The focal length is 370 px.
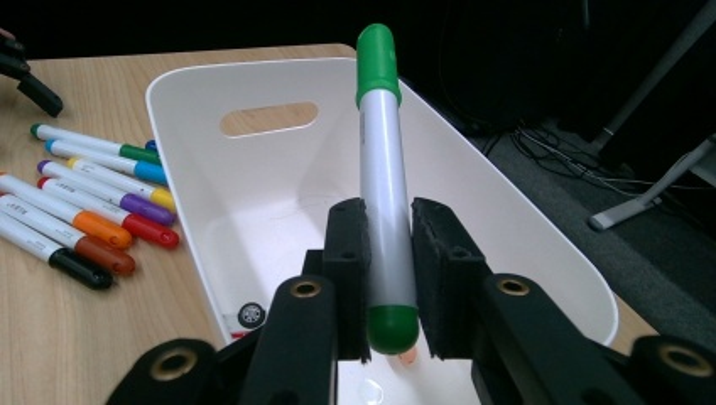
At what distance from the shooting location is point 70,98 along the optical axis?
1.340ft

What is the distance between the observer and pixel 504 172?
1.695m

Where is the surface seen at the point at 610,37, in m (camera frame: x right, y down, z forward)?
(1.182, -0.770, 1.701)

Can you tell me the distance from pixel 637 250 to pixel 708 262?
0.344m

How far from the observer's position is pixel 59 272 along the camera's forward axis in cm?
27.8

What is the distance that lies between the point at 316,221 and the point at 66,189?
0.708ft

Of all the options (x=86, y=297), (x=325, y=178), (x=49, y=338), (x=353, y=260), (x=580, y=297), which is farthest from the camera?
(x=325, y=178)

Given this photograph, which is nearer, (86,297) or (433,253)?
(433,253)

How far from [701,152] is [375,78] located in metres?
1.879

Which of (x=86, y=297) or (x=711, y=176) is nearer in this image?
(x=86, y=297)

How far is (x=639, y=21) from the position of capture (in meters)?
1.644

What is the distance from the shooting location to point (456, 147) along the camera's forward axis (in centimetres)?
25.9

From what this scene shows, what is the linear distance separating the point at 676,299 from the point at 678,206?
0.613m

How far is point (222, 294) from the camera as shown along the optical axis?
0.290 metres

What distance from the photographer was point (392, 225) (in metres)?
0.098

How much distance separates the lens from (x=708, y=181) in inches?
59.17

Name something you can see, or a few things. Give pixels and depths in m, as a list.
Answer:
- green-capped marker [384,193]: 0.107 m
- white bin [186,152]: 0.269 m

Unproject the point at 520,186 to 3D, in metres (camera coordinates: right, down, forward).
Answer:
(0.736, -0.073, 1.649)
